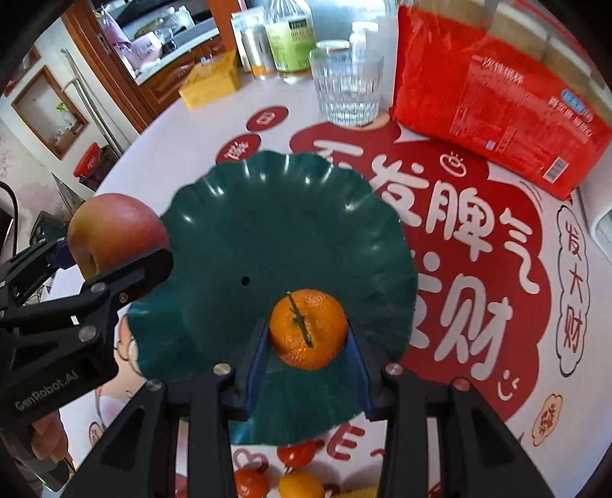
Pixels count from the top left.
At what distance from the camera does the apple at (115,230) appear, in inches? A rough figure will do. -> approx. 3 inches
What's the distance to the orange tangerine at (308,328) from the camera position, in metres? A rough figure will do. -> approx. 0.10 metres
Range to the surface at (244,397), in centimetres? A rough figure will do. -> approx. 7 centimetres
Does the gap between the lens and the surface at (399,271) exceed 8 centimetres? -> yes
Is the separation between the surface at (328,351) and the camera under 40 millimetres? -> no
